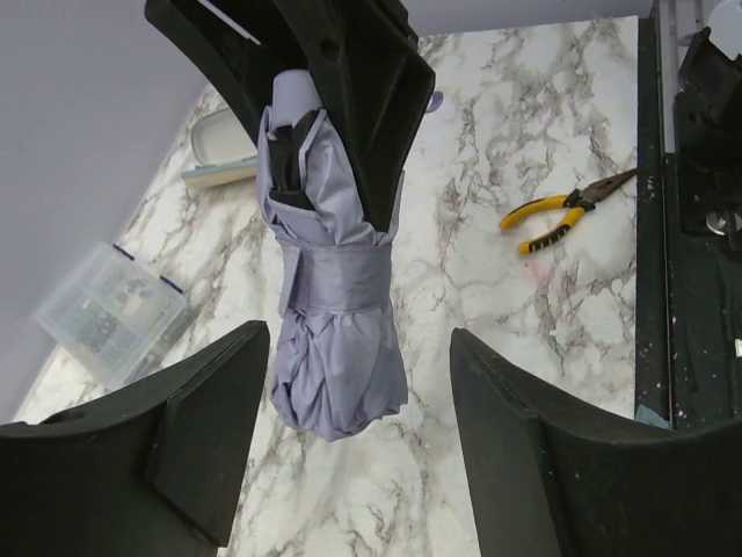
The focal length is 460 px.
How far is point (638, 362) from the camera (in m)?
0.415
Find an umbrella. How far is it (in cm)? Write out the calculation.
Position in the image: (339, 368)
Edges: (326, 112), (337, 439)
Size in pixels = √((337 − 326)² + (439 − 112)²) = 327 px
Actual size ≈ 14.3 cm
Distance from the camera = focal length × actual size / size in pixels = 460 × 14.3 / 327 = 20.1 cm
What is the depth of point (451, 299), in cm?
49.7
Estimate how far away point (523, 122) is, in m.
0.590
